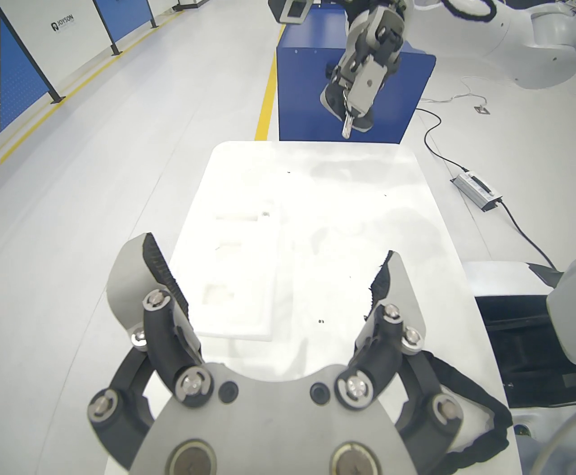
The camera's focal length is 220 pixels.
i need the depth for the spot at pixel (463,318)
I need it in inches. 14.3 inches.
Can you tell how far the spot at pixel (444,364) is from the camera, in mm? 314 millimeters.
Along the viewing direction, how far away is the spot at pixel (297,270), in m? 0.430 meters.
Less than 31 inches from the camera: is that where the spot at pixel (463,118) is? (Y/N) N.
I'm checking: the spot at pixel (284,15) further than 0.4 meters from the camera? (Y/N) N.
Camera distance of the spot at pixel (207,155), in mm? 1600 millimeters.
